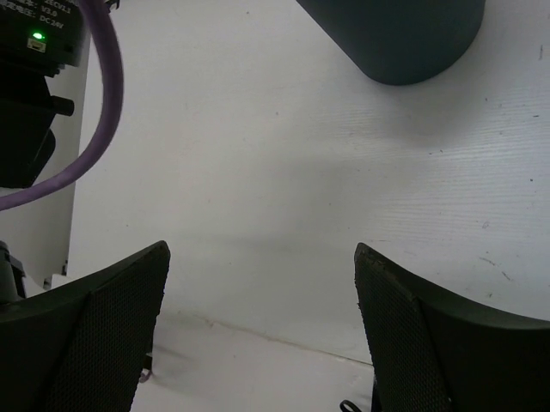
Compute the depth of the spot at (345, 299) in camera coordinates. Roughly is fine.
Depth: 444 mm.
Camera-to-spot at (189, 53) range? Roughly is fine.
644 mm from the camera.
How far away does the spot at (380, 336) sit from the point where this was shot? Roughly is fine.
Around 111 mm.
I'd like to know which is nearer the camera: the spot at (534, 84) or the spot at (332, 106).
Looks like the spot at (534, 84).
